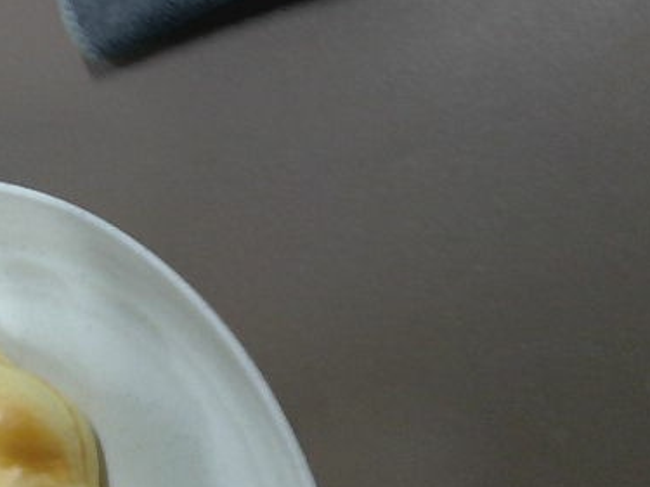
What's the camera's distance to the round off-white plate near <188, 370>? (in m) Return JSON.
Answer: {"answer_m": 0.194}
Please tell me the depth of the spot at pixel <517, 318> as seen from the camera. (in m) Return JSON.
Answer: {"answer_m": 0.247}
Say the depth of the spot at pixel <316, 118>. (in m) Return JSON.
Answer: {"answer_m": 0.270}
